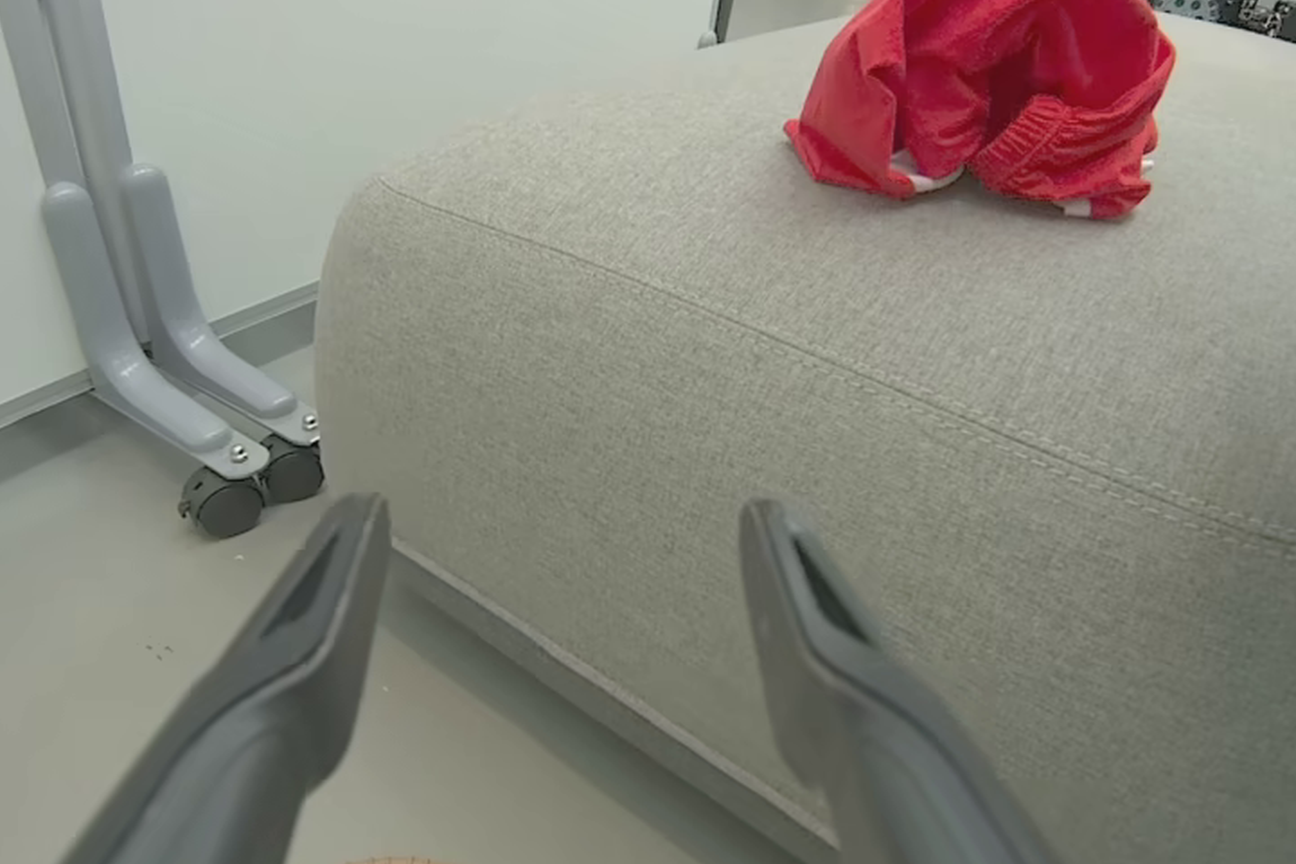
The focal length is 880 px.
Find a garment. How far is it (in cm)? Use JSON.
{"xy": [994, 69], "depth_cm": 37.6}
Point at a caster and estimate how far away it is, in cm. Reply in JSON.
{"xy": [220, 503], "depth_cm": 68.6}
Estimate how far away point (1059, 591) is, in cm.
30.3
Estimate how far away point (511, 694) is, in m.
0.606
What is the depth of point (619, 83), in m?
0.539
